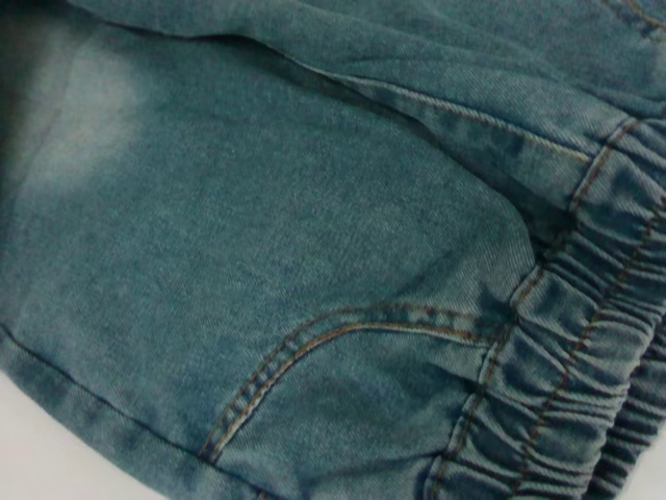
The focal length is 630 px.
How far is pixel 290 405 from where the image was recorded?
242 millimetres

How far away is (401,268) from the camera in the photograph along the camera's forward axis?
0.245 metres

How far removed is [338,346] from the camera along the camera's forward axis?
242mm

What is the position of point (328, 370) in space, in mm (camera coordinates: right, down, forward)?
(-4, 45, 240)

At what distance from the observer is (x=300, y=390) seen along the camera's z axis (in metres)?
0.241

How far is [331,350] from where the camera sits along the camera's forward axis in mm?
242

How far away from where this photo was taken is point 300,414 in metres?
0.241

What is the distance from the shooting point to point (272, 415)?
243 mm

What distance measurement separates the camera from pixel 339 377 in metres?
0.239

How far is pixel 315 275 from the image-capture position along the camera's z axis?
252 millimetres
